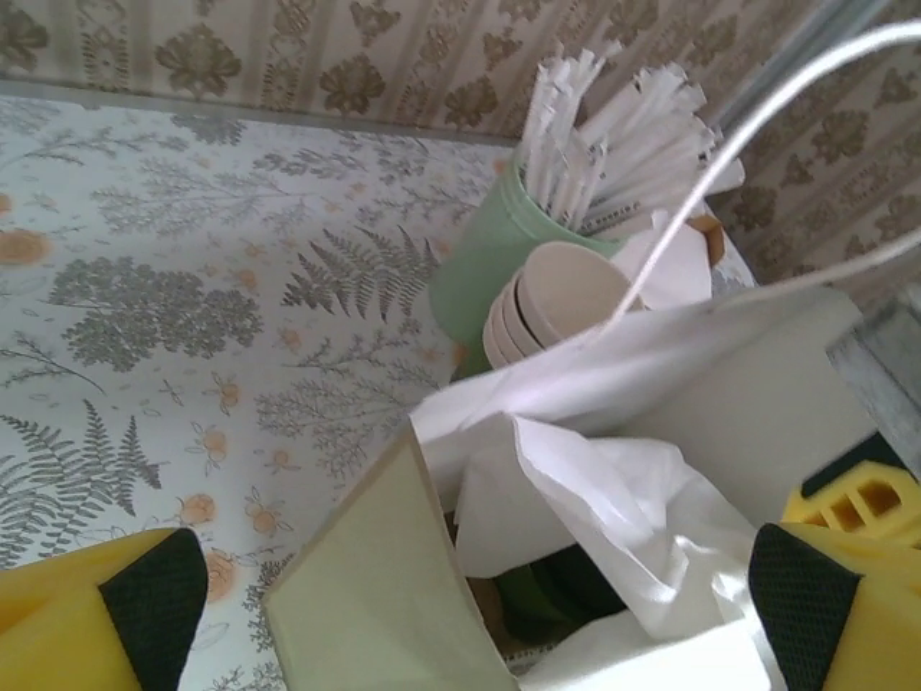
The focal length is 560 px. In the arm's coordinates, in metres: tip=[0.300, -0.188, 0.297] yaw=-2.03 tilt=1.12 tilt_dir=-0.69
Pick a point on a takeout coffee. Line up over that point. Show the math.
Takeout coffee: at (554, 598)
Spot straight below the gripper: (254, 681)
Offset right in the image: about 0.125 m
Offset up in the image: about 0.032 m
Image right, in the arm's axes = (cos(yaw), sin(yaw)) = (cos(-2.03), sin(-2.03)) = (-0.443, -0.896)
Image up, in the arm's axes = (-sin(yaw), cos(yaw)) = (0.896, -0.443)
Move = offset right * image right + offset up * image up = 0.125 * (-0.443, -0.896) + 0.032 * (0.896, -0.443) = (-0.027, -0.126) m
New position = tip + move = (0.300, -0.188) + (-0.027, -0.126) = (0.273, -0.314) m
Distance to move = sqrt((-0.027)^2 + (-0.126)^2) = 0.129 m
Lined up before the move (within 0.02 m)? 0.129 >= 0.02, so no
